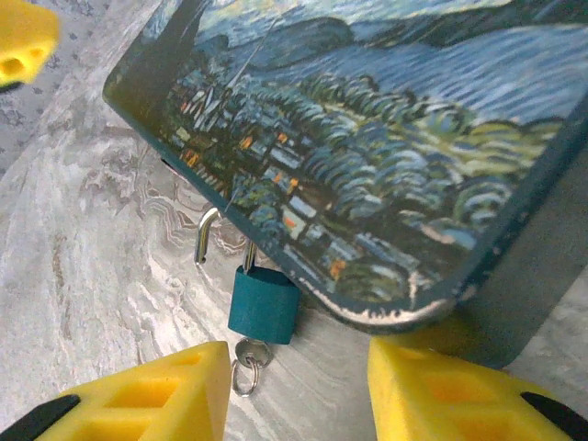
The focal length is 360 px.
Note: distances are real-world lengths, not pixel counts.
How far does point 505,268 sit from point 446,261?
0.033 ft

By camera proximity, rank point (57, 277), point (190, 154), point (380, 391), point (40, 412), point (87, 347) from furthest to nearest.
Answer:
point (57, 277)
point (87, 347)
point (190, 154)
point (380, 391)
point (40, 412)

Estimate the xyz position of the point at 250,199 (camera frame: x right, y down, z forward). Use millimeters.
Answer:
(-11, -5, 89)

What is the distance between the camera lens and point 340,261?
0.236ft

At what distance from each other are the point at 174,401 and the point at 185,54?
109 mm

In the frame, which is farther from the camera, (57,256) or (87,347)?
(57,256)

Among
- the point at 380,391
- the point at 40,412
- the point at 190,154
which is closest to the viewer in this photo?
the point at 40,412

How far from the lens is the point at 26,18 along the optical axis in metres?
0.170

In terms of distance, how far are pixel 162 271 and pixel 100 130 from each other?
0.234 metres

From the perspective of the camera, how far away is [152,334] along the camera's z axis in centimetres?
18.5

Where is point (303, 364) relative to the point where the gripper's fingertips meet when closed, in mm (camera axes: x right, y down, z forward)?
(2, 17, 38)

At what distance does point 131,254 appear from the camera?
0.230 metres

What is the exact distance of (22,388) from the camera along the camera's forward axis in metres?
0.238

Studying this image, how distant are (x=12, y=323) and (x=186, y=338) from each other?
0.218 meters

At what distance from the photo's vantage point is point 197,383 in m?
0.069

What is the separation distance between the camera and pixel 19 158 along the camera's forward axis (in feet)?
1.674

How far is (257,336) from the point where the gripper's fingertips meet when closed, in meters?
0.033

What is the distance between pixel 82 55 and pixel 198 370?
650 millimetres

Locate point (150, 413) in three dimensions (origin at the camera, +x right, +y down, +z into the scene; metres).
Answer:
(-0.024, 0.032, 0.060)

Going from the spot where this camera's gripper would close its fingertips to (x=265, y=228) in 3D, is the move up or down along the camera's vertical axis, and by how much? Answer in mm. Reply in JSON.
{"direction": "up", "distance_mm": 34}

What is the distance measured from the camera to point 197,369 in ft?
0.244

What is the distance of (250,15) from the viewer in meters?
0.108

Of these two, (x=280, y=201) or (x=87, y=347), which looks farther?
(x=87, y=347)

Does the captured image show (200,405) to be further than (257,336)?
No

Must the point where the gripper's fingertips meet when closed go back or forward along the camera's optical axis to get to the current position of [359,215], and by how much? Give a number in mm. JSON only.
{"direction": "back", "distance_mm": 21}

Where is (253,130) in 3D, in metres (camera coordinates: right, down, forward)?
(-0.011, -0.024, 0.094)

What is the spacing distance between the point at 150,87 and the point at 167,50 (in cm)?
1.5
